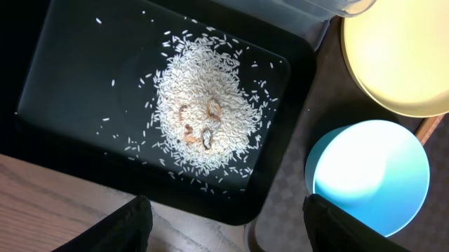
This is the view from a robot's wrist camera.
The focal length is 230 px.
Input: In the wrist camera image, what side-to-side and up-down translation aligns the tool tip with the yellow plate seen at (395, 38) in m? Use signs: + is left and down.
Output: -0.188, -0.050
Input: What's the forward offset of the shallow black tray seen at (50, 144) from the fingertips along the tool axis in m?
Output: 0.128
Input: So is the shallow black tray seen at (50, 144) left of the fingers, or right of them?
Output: left
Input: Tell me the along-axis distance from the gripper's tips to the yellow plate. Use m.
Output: 0.197
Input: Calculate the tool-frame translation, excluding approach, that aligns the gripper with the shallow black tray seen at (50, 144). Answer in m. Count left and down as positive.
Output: 0.179, 0.046
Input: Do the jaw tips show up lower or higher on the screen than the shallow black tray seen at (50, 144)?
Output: lower
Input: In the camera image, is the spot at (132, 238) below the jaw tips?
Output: yes
